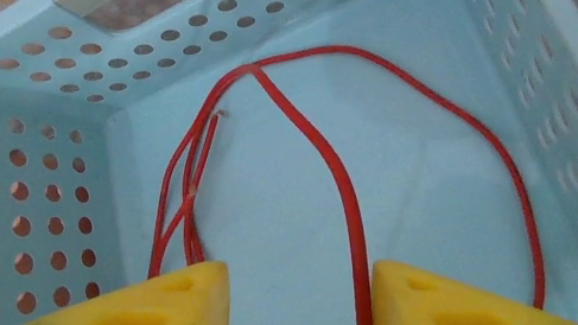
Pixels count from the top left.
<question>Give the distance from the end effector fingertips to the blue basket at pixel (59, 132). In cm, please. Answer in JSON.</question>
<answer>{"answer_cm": 17.3}</answer>
